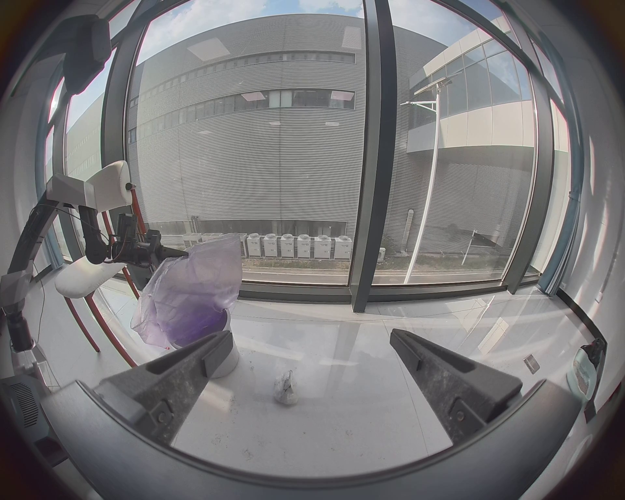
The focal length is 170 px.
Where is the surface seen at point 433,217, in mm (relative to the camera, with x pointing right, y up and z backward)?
(663, 182, -788)

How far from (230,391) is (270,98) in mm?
1170

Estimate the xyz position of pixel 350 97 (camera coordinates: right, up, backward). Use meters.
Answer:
(0.171, 0.660, -0.565)

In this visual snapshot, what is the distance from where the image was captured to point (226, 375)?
1.684 ft

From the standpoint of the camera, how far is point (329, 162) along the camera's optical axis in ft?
2.288

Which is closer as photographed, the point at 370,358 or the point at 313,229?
the point at 370,358

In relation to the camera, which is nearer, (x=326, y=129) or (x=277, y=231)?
(x=326, y=129)

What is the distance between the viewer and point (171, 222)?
819 millimetres

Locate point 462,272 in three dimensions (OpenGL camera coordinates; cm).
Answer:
(106.3, -15.5, -93.6)

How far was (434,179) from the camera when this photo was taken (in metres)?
0.698

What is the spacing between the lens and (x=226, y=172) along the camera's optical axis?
0.716 m

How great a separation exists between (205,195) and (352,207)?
0.739 metres

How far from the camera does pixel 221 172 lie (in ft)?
2.342

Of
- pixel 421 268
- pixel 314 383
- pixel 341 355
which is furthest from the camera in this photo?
pixel 421 268

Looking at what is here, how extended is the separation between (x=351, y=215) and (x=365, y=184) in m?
0.170

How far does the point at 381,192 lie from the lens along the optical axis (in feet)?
1.926

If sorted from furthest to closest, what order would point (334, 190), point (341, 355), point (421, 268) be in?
point (421, 268), point (334, 190), point (341, 355)

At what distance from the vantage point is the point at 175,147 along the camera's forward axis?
64.1 centimetres

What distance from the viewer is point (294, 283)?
969 millimetres

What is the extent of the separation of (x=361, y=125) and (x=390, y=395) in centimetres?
106.7

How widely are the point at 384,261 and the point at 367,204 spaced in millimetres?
384

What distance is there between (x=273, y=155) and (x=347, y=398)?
997 millimetres
